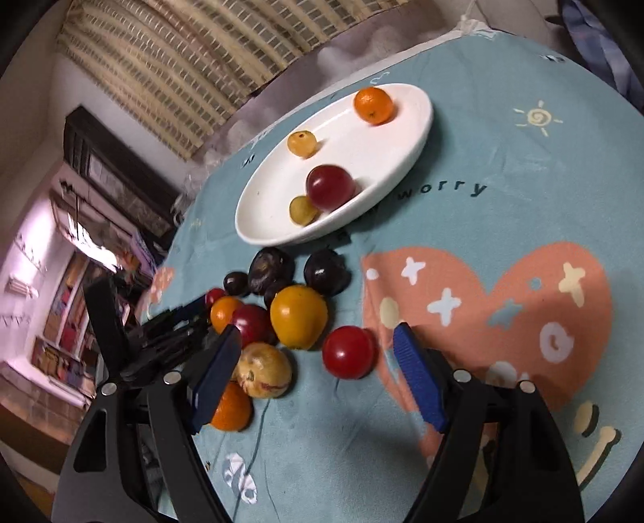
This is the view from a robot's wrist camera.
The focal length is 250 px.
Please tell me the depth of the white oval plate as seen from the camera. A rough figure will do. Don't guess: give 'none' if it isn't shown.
27 centimeters

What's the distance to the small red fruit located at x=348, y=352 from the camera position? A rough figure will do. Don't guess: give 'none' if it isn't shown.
12 centimeters

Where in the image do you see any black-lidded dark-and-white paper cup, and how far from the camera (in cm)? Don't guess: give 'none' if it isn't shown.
none

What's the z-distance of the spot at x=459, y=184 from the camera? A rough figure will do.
15 centimeters

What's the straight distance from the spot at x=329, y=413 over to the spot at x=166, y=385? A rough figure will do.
10 centimeters

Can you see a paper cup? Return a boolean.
false

